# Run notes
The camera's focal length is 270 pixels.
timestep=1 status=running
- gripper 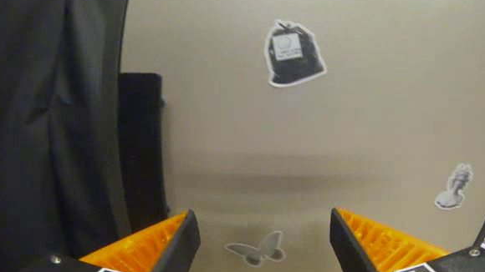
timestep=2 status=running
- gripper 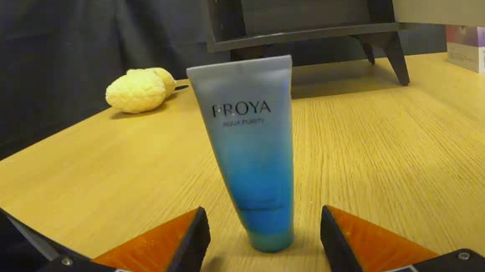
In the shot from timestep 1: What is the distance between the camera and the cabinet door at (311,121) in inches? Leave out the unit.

7.5

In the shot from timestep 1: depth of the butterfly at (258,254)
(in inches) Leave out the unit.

8.7

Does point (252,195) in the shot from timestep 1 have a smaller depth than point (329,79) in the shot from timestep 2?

Yes.

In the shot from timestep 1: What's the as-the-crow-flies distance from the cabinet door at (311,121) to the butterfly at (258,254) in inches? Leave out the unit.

5.5

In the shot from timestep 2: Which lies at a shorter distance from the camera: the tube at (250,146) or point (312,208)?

tube at (250,146)

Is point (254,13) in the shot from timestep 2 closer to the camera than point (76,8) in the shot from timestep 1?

Yes.

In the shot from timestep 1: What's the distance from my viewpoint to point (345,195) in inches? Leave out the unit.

7.9

